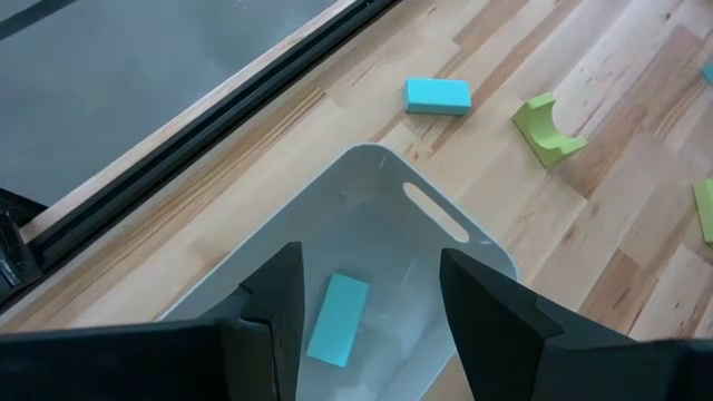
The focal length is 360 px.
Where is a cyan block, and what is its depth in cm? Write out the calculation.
Position in the image: (338, 319)
Opposite edges: (325, 361), (352, 279)
Size in the image = √((352 − 325)² + (361 − 279)²) = 86 px
Actual size ≈ 6.0 cm
Distance from the camera = focal length × actual size / size in the image = 360 × 6.0 / 86 = 25.1 cm
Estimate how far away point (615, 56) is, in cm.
40.2
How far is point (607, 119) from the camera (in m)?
0.37
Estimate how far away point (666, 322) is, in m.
0.31
